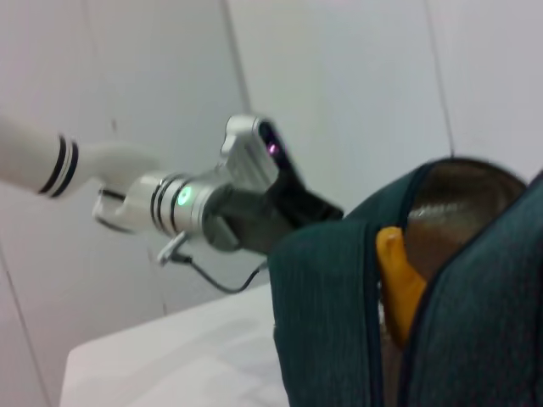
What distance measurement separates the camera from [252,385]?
0.518 m

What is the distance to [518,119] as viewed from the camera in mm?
617

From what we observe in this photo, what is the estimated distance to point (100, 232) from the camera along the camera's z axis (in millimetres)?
1442

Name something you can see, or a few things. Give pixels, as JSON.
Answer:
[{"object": "banana", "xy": [400, 285]}, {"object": "bag", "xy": [322, 321]}]

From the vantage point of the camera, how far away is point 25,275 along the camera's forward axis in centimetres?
138.8

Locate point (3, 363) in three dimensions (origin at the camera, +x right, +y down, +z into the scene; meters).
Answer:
(-0.725, 0.420, 1.373)

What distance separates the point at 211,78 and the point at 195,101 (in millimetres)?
81

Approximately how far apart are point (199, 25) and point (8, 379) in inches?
43.08

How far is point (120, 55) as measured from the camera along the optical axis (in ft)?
4.666

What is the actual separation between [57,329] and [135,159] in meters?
1.100

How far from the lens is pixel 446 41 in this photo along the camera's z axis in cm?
69.2

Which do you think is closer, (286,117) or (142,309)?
(286,117)

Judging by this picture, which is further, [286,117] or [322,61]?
[286,117]

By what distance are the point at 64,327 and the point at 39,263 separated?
0.627 feet

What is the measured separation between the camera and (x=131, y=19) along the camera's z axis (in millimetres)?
1421

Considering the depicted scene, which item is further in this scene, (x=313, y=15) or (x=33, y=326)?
(x=33, y=326)

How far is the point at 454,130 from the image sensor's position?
720mm

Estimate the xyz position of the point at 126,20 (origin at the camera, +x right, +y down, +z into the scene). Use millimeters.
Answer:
(-412, -506, 1419)
